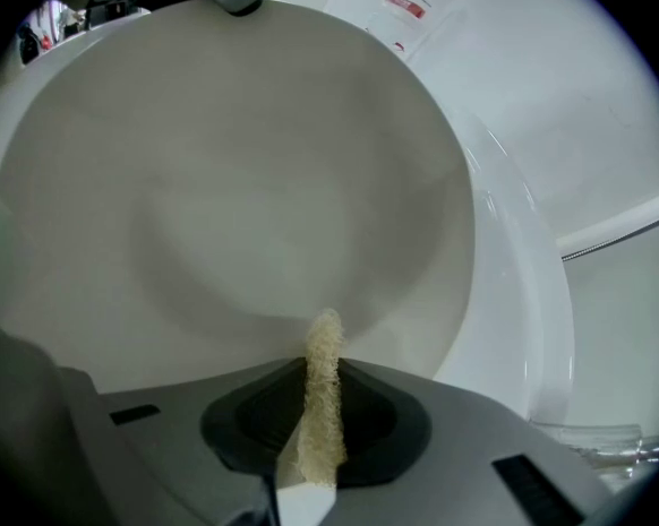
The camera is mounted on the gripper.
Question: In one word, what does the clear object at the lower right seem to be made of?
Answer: Plastic

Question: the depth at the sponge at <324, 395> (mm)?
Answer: The camera is 87mm from the sponge at <324, 395>.

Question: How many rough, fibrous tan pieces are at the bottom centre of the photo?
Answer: Just one

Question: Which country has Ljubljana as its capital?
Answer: Ljubljana is the capital of Slovenia.

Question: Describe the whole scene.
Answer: The camera looks down past a grey gripper at a round, pale surface with a soft shadow on it, set against glossy white curved surfaces. A rough tan fibrous piece sticks up at the bottom centre. Part of a clear, shiny object shows at the lower right, and some small coloured items are at the upper left.

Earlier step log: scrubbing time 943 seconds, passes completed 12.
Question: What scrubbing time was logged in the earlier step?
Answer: The logged scrubbing time was 943 seconds.

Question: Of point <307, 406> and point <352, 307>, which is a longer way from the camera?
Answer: Point <352, 307>, it's more distant.

